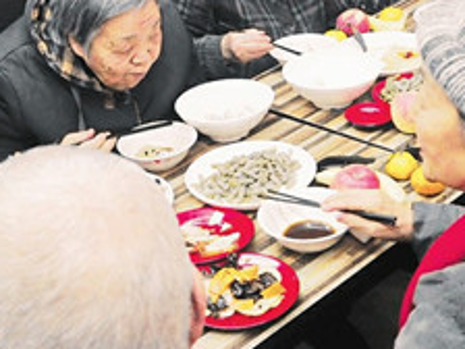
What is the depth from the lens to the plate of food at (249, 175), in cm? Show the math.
Edges: (183, 175), (315, 175)
Actual span across the line of sight ≈ 35.6 cm
Span in pixels = 315 − 183 = 132 px
Focal length ≈ 810 px
Distance = focal length × actual span / span in pixels = 810 × 35.6 / 132 = 218.5 cm
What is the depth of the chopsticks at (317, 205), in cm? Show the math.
Edges: (265, 193), (396, 221)
Actual span across the line of sight ≈ 33.4 cm
Span in pixels = √((396 − 265)² + (221 − 193)²) = 134 px
Distance = focal length × actual span / span in pixels = 810 × 33.4 / 134 = 201.9 cm
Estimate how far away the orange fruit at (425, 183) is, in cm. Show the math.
Edges: (412, 172), (439, 195)
Actual span across the line of sight ≈ 8.7 cm
Span in pixels = √((439 − 412)² + (195 − 172)²) = 35 px
Distance = focal length × actual span / span in pixels = 810 × 8.7 / 35 = 201.3 cm
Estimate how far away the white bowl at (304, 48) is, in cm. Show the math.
Edges: (271, 56), (330, 36)
Actual span across the line of sight ≈ 22.2 cm
Span in pixels = √((330 − 271)² + (56 − 36)²) = 62 px
Distance = focal length × actual span / span in pixels = 810 × 22.2 / 62 = 290.0 cm
